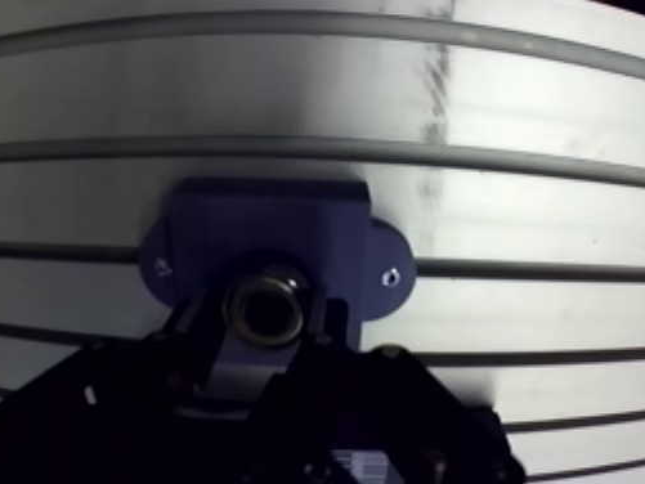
Say which is more distant from the camera: the spot at (609, 361) or the spot at (308, 128).
A) the spot at (609, 361)
B) the spot at (308, 128)
A
What's the distance to the spot at (4, 79) from the camera position?
A) 61mm
B) 105mm
C) 310mm
D) 181mm
D
Looking at this photo, what's the depth of the spot at (131, 267)?
A) 112mm
B) 215mm
B
Which one is more distant from the lens: the spot at (48, 300) or the spot at (325, 34)?
A) the spot at (325, 34)
B) the spot at (48, 300)
B
